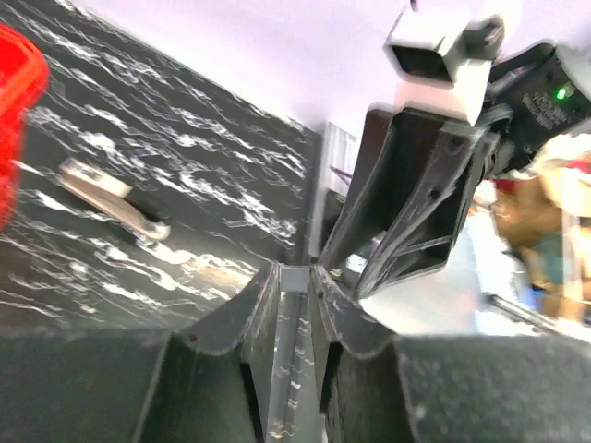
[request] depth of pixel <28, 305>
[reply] 40.9 centimeters
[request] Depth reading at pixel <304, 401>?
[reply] 52.9 centimeters
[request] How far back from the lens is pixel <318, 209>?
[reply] 70.7 centimeters
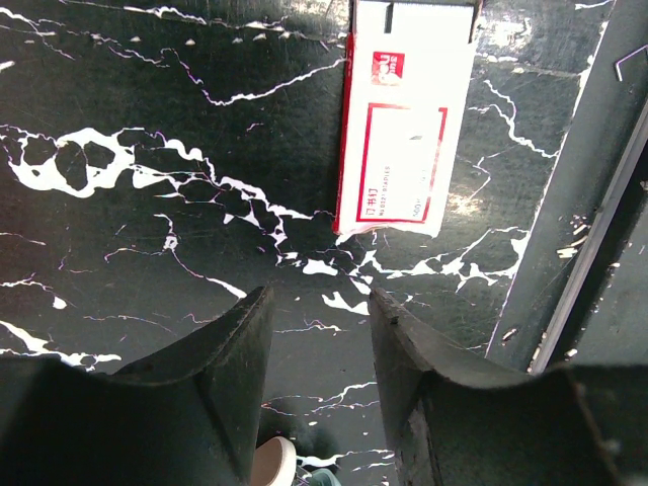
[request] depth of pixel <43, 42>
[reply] 12.4 centimeters
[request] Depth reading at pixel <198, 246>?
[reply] 15.9 centimeters
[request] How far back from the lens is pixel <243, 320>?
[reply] 10.7 centimeters
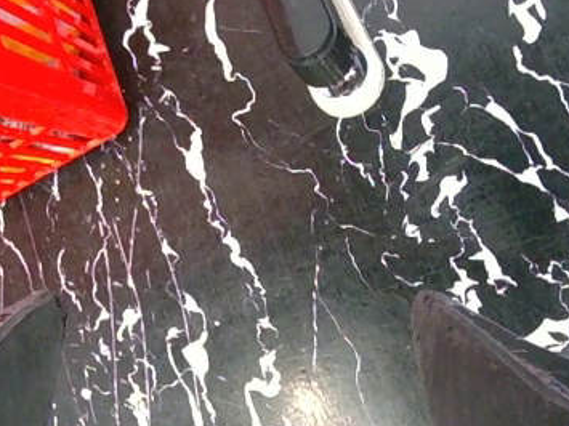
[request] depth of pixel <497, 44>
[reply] 29.3 centimeters
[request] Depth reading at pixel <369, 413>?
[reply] 30.2 centimeters
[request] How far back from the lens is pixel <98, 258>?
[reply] 36.8 centimeters
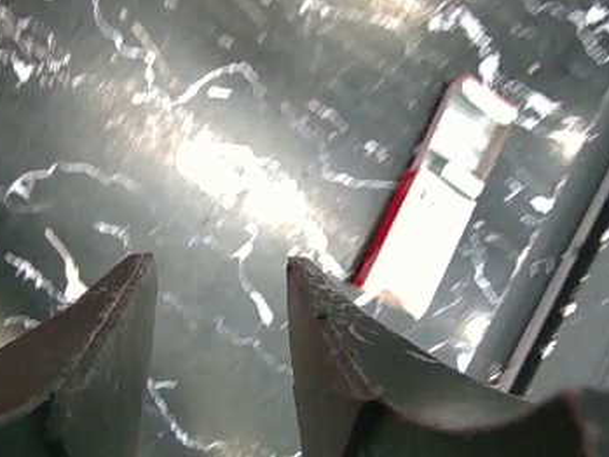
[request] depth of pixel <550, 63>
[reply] 39.7 centimeters
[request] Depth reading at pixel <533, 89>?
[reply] 39.4 centimeters
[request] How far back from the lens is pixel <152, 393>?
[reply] 32.4 centimeters
